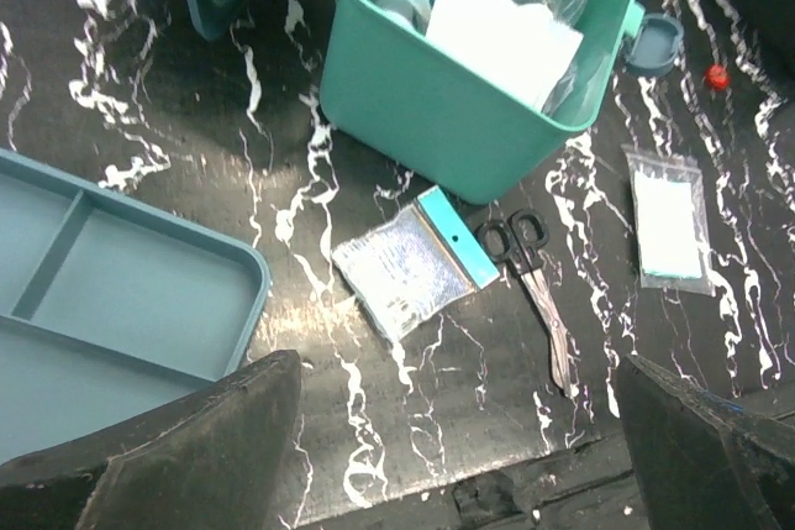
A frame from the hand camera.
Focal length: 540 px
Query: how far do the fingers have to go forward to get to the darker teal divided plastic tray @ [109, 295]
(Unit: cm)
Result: The darker teal divided plastic tray @ [109, 295]: 11.0 centimeters.
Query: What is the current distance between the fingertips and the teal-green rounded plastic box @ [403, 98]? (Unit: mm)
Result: Around 216 millimeters to the teal-green rounded plastic box @ [403, 98].
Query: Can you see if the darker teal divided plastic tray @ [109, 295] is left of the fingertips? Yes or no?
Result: Yes.
